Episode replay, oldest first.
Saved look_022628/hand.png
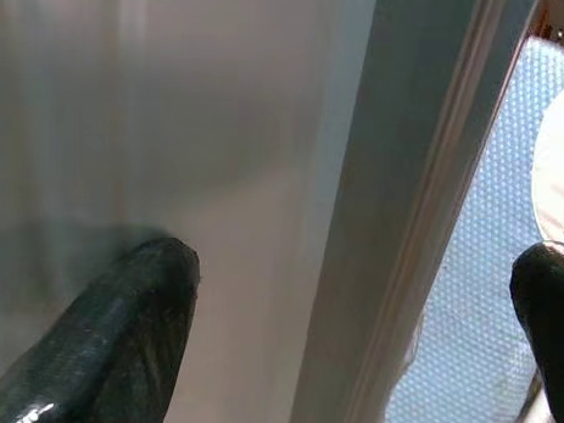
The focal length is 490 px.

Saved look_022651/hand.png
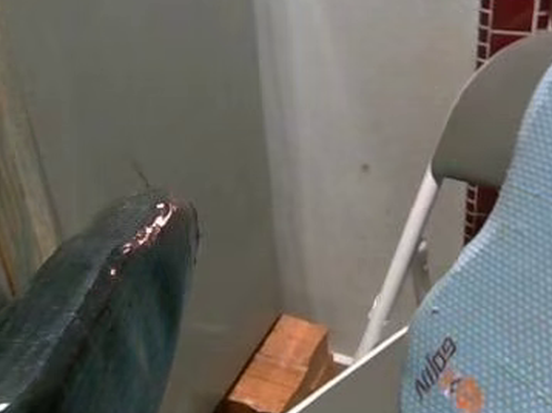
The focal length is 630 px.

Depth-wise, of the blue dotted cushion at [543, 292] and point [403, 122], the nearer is the blue dotted cushion at [543, 292].
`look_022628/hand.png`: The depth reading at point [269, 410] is 14.0 centimetres.
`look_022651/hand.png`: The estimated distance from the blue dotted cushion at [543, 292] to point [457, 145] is 21.3 centimetres.
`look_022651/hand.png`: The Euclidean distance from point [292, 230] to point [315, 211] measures 6.1 centimetres.
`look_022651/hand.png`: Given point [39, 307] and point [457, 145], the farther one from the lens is point [457, 145].
